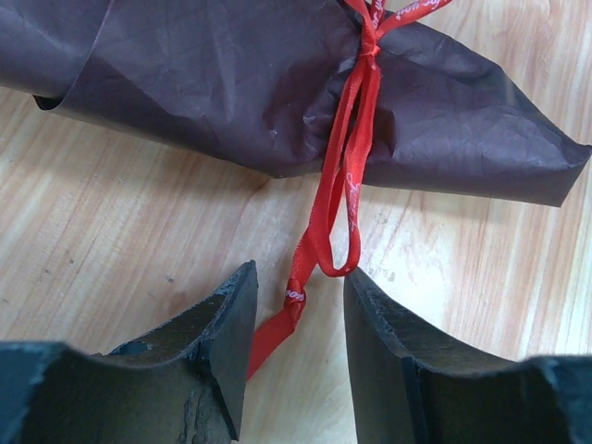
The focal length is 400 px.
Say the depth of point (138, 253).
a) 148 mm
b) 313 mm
a)
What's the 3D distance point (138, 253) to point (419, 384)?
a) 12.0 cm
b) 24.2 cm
a)
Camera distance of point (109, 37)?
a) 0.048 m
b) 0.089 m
b)
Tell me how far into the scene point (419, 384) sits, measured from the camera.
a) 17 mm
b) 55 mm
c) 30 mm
b)
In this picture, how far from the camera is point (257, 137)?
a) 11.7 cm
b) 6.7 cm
a)
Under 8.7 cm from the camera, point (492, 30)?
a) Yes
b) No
b)
